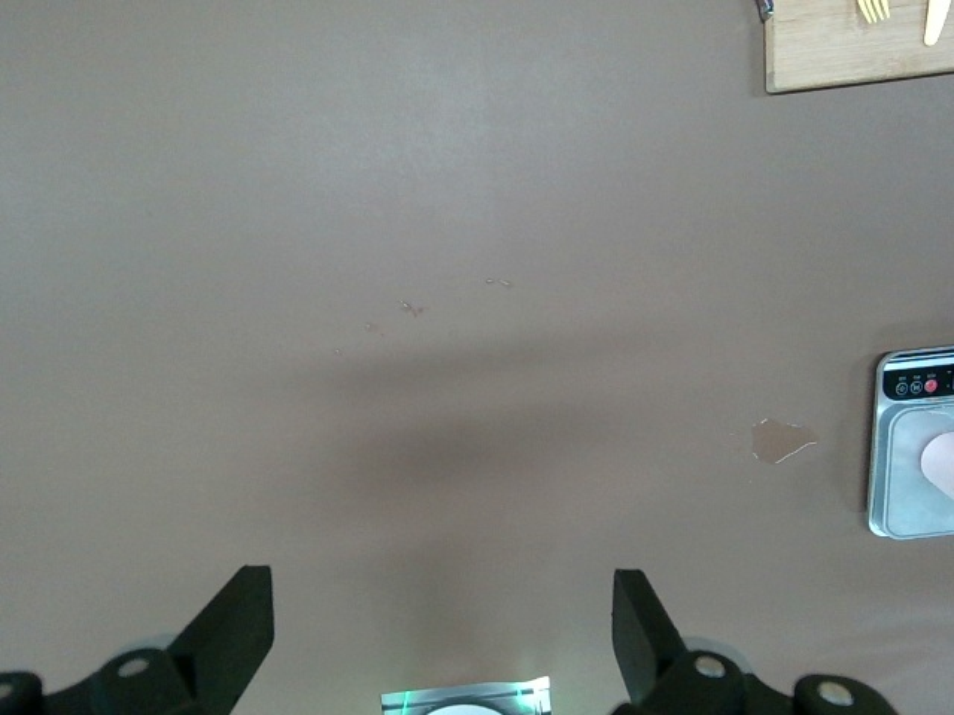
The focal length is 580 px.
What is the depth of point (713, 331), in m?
0.567
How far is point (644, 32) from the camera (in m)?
0.500
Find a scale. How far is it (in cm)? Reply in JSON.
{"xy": [913, 435], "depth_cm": 56.5}
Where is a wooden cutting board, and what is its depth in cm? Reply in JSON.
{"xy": [820, 40], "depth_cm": 49.7}
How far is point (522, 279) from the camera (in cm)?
54.9
